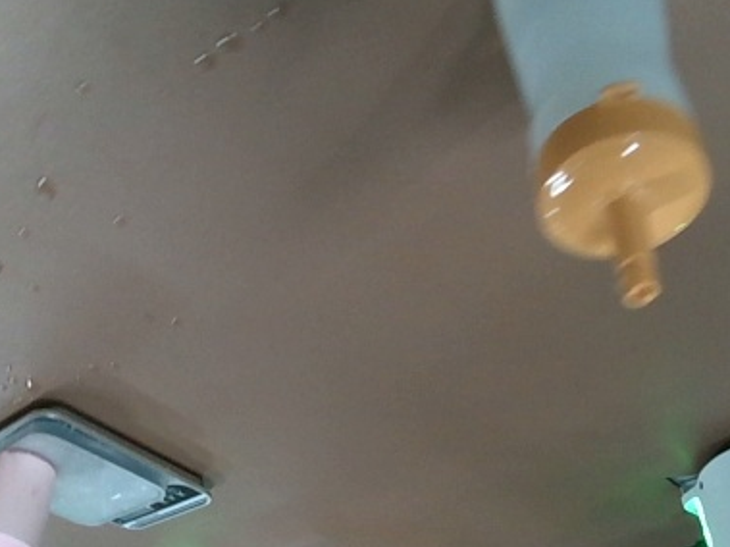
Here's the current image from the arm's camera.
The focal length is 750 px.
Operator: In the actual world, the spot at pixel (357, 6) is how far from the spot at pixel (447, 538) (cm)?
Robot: 63.2 cm
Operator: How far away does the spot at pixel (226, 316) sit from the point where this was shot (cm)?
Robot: 55.5 cm
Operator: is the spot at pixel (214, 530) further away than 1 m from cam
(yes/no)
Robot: no
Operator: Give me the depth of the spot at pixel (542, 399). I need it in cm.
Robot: 60.9 cm
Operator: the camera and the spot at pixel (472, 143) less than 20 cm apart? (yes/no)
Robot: no
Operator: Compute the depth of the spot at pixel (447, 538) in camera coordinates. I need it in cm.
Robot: 82.6 cm
